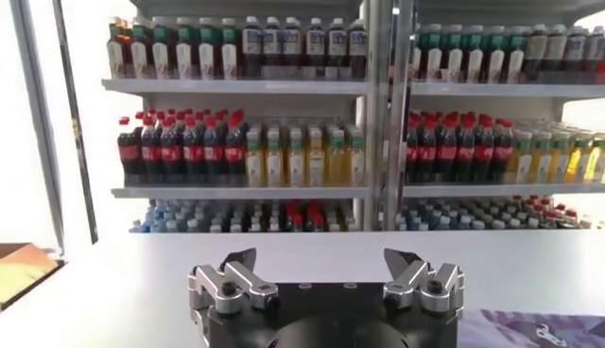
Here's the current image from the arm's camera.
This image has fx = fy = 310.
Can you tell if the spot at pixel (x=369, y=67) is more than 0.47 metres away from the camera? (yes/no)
yes
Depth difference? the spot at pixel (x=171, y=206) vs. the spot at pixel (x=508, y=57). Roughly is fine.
0.20 metres
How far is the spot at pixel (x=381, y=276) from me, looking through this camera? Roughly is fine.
0.45 metres
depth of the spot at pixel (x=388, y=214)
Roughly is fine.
1.03 metres
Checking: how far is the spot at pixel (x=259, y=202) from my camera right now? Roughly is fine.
1.37 metres
